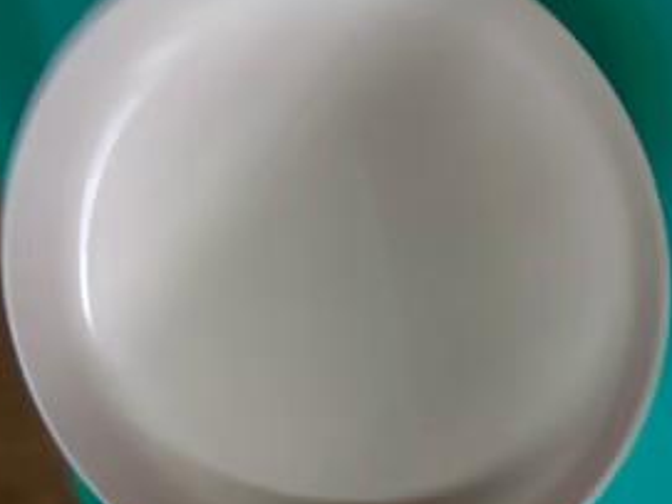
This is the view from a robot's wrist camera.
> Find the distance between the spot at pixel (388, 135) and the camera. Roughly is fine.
about 24 centimetres
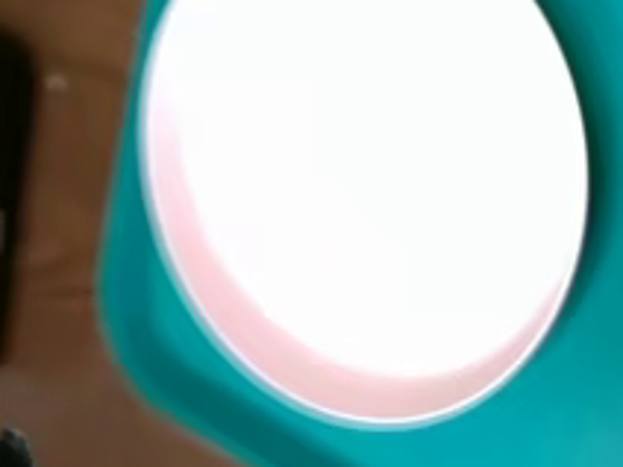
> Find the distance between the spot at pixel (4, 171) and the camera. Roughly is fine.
about 46 centimetres
